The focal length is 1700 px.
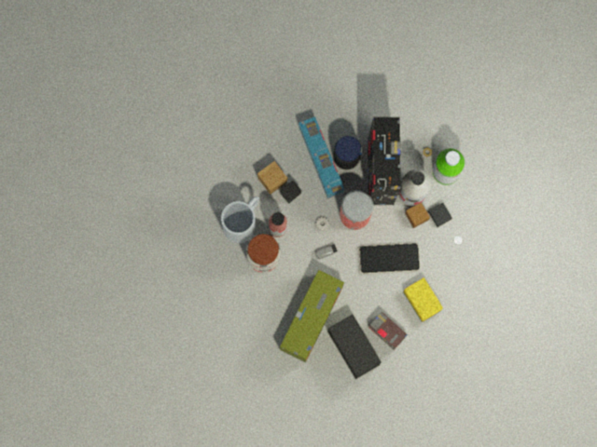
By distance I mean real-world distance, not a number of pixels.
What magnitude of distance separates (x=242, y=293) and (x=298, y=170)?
1.067ft

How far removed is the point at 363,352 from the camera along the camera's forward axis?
390.6 cm

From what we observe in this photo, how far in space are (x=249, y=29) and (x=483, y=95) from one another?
588 mm

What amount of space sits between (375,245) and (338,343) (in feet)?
0.869

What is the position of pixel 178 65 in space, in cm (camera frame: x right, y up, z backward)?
(-28.9, 38.1, -410.0)

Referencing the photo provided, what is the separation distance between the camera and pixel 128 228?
4021mm

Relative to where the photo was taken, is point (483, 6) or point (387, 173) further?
point (483, 6)

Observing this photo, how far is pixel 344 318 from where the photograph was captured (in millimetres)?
3920

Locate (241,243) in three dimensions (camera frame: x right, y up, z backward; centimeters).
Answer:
(-13.6, -4.7, -402.0)

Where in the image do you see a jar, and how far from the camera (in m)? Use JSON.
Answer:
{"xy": [263, 252], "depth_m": 3.916}

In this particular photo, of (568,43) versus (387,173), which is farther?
(568,43)

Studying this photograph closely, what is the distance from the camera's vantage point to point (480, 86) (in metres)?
4.106

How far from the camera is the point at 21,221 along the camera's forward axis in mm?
4020

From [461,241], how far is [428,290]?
6.00 inches

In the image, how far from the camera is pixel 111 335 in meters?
3.972

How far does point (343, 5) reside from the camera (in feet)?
13.576

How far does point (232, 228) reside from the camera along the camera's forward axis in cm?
402.2

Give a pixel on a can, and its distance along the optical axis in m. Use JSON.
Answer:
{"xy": [356, 209], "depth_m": 3.929}
